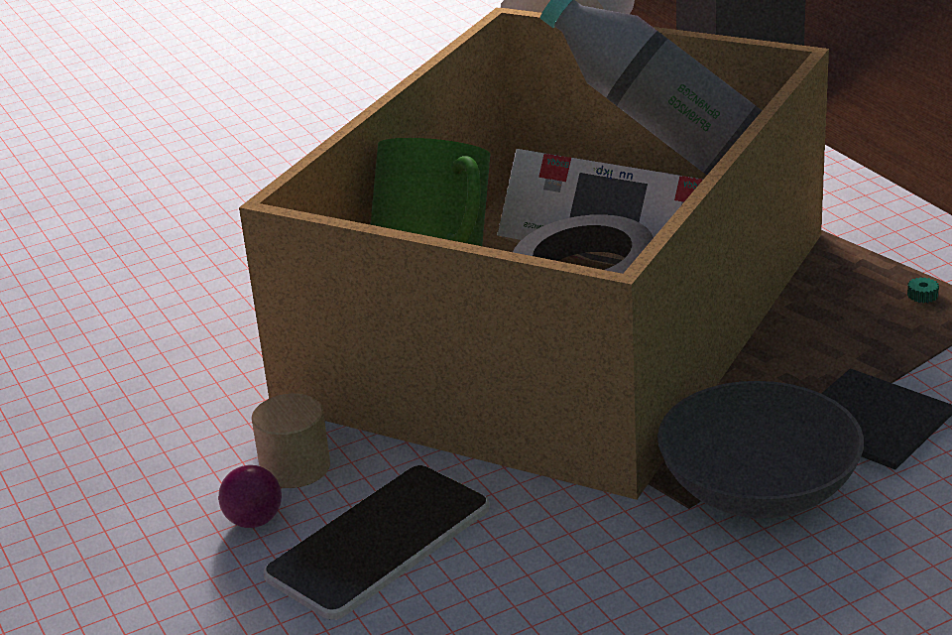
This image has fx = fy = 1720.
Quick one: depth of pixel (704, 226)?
About 119 cm.
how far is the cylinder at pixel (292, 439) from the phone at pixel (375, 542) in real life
Somewhere around 10 cm.
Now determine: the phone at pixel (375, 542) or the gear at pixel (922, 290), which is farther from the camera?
The gear, it's more distant.
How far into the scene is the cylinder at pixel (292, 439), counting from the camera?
It's 119 cm away.
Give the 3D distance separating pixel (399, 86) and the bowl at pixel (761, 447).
approx 42 cm
